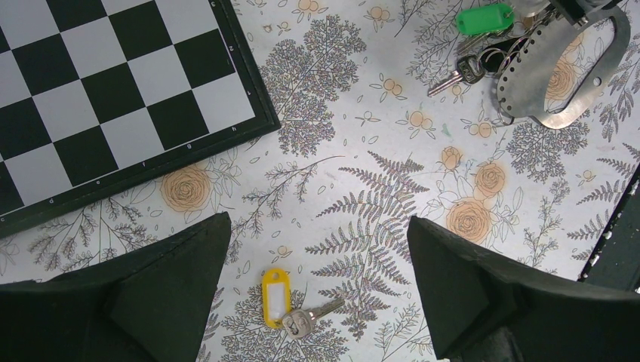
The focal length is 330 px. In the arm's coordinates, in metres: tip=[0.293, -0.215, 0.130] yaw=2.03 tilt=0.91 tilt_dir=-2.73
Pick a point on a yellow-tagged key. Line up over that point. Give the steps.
Yellow-tagged key: pixel (276, 296)
Where the gripper would land: (309, 212)
Error right in the image ~ -0.027 m
Error up in the image ~ -0.068 m
Image right, in the arm's axes = (cos(yaw), sin(yaw)) = (cos(2.03), sin(2.03)) = (-0.443, 0.896)
Image up, in the arm's axes = (-sin(yaw), cos(yaw)) = (-0.896, -0.443)
Move = error right * image right + error up * image up = -0.027 * (-0.443, 0.896) + (-0.068) * (-0.896, -0.443) = (0.073, 0.006) m
Target = tip + move = (0.293, -0.215) + (0.073, 0.006) = (0.366, -0.209) m
Length of the move = sqrt(0.073**2 + 0.006**2) = 0.073 m
Lined up already (within 0.02 m)? 0.073 >= 0.02, so no
